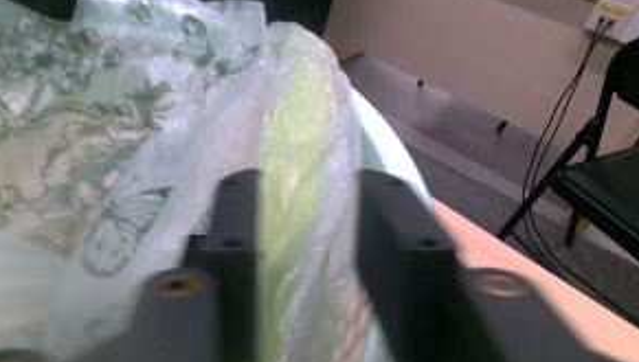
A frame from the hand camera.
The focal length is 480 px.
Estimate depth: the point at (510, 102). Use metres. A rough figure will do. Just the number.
1.6
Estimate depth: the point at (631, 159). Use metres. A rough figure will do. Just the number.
1.2
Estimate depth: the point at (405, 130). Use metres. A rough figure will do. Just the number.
2.0
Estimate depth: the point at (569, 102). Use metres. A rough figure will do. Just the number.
1.4
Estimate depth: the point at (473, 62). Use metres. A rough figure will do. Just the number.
1.6
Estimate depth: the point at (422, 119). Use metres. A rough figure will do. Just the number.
2.1
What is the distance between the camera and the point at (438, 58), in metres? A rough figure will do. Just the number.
1.7
